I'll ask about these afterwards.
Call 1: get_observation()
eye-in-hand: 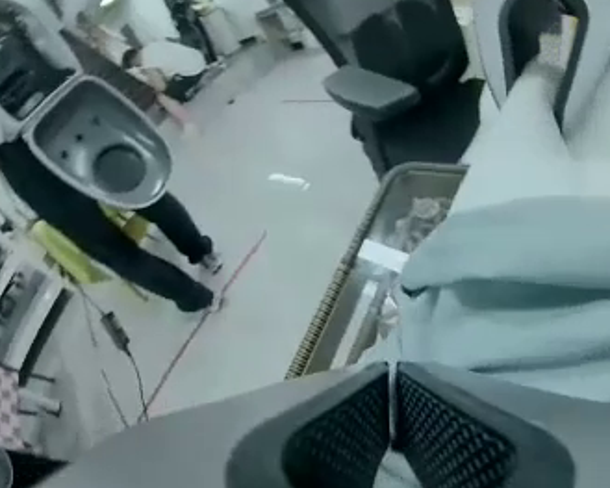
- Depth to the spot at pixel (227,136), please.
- about 2.50 m
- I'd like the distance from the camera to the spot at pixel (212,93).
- about 3.36 m
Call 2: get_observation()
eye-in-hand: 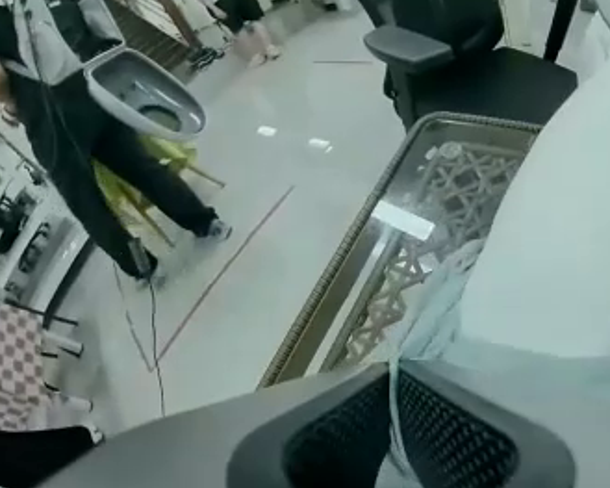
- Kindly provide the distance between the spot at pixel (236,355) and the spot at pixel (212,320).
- about 0.24 m
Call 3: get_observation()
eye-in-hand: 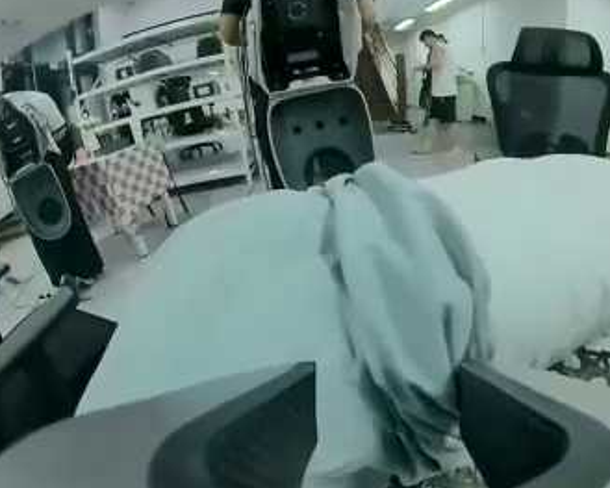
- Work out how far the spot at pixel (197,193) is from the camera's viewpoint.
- about 3.32 m
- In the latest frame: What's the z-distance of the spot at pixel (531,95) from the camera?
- about 0.70 m
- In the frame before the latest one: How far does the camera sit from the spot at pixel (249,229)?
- about 1.53 m
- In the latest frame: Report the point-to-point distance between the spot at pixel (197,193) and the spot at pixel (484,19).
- about 4.87 m
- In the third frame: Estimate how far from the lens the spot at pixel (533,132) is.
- about 0.74 m
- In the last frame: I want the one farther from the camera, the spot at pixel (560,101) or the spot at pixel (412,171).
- the spot at pixel (412,171)
